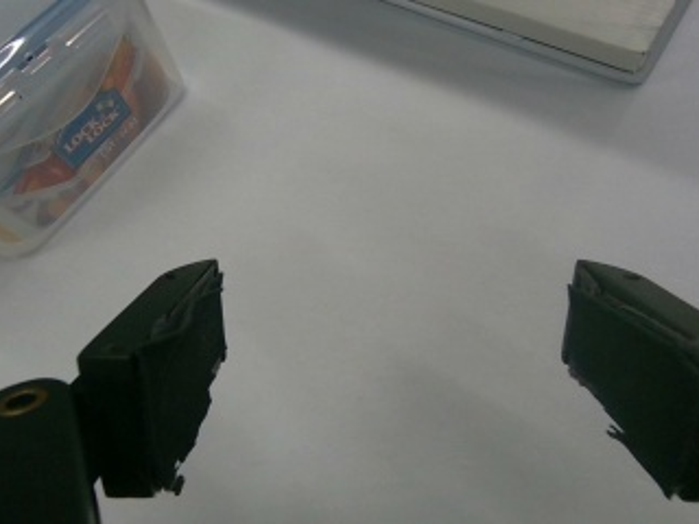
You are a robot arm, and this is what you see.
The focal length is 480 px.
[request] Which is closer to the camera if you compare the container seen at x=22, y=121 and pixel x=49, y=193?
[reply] The container seen at x=22, y=121, by the look of it.
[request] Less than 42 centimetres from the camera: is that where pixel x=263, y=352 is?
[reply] Yes
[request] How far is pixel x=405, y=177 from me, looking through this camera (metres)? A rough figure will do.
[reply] Approximately 0.20 metres.
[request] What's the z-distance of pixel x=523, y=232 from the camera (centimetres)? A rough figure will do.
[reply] Looks like 18 centimetres.
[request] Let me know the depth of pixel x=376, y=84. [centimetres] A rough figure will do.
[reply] It's about 22 centimetres away.
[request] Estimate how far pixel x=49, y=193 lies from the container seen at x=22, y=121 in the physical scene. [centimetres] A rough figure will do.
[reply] Best guess: 3 centimetres.
